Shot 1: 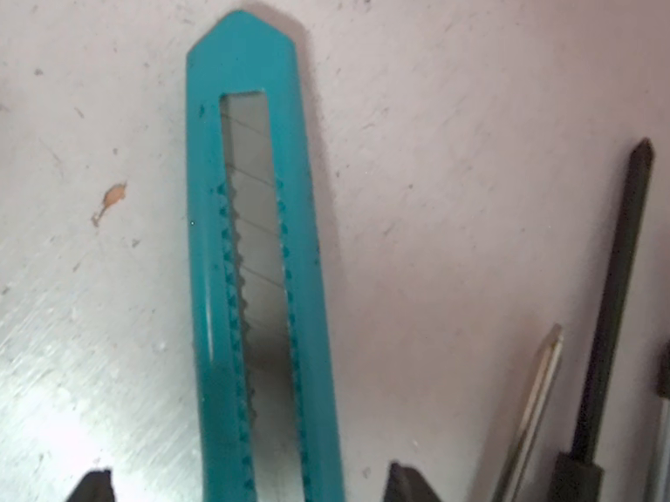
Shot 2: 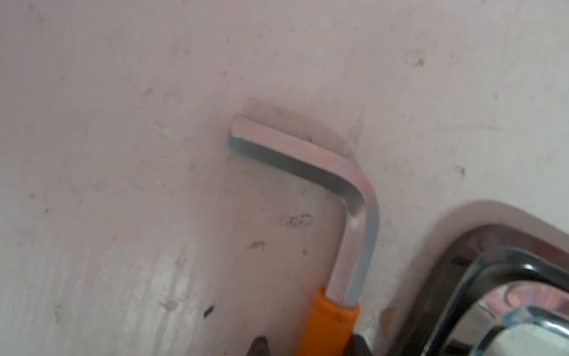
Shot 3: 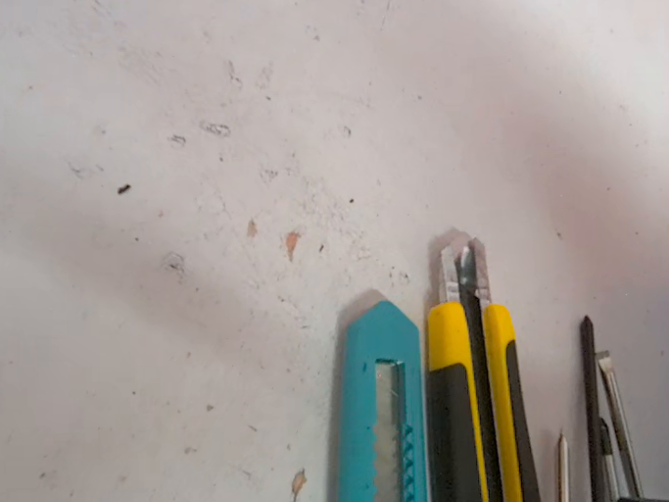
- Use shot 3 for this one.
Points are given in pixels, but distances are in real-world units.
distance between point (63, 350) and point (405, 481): 4 inches
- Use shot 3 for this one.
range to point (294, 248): 7 inches
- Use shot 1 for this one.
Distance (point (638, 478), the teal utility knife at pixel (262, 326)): 4 inches
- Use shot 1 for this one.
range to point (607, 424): 6 inches
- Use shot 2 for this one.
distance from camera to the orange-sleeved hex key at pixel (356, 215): 4 inches
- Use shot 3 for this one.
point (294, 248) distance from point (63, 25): 3 inches
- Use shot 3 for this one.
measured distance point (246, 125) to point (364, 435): 3 inches
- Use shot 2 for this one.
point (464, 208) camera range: 4 inches
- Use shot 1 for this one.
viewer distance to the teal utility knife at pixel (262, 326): 5 inches
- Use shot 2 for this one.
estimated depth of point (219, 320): 4 inches
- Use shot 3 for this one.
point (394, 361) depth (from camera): 7 inches
